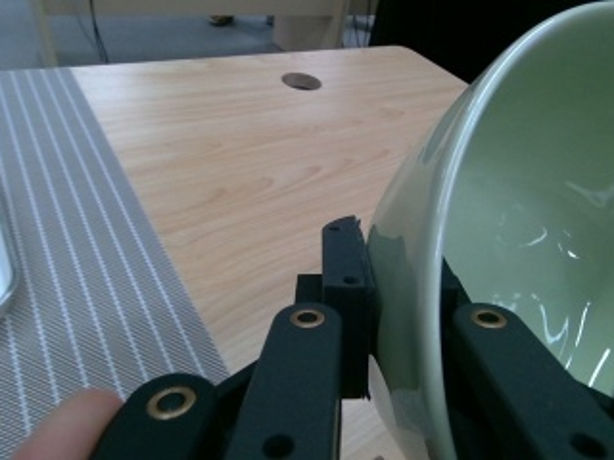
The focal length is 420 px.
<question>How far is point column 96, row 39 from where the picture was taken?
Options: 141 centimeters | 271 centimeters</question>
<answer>141 centimeters</answer>
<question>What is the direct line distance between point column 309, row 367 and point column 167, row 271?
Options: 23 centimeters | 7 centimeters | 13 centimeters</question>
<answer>23 centimeters</answer>
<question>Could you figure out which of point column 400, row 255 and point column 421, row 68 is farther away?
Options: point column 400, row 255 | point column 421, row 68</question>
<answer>point column 421, row 68</answer>
